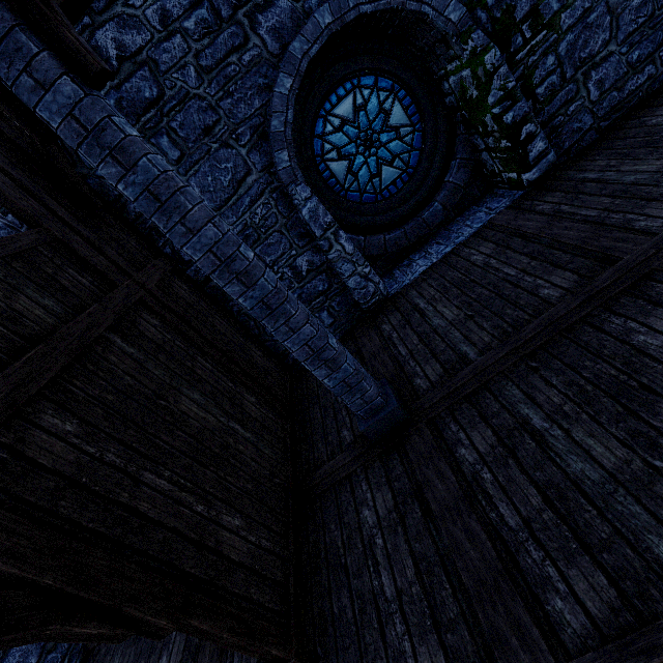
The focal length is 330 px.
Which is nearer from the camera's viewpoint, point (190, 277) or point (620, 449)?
point (620, 449)

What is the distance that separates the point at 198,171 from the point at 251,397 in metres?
3.42

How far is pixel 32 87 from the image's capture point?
218 centimetres

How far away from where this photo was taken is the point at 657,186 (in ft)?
12.7

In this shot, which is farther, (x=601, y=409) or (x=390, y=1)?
(x=390, y=1)

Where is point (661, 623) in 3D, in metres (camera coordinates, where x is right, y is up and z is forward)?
(1.77, -1.56, 1.77)

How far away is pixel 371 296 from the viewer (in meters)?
5.90

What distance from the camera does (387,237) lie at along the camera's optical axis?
6590 millimetres

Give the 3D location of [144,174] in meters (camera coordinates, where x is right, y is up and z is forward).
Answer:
(-1.40, 1.17, 2.47)

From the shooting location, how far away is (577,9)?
15.2ft

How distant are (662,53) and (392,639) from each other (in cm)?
835

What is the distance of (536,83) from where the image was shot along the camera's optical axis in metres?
4.97

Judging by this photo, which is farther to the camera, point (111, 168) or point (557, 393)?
point (557, 393)

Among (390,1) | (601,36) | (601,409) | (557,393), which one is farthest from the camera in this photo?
(601,36)

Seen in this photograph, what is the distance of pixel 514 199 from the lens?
571 centimetres

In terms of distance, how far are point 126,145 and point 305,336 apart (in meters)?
2.04

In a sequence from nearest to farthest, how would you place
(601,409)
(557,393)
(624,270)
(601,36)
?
(601,409) < (557,393) < (624,270) < (601,36)

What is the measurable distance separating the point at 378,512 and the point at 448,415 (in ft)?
4.05

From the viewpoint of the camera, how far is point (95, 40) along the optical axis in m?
4.16

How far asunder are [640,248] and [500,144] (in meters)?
2.88

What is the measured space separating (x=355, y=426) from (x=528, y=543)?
91.6 inches

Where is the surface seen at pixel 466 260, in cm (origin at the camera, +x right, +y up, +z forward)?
(222, 117, 545)

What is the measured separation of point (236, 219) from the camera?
17.3ft
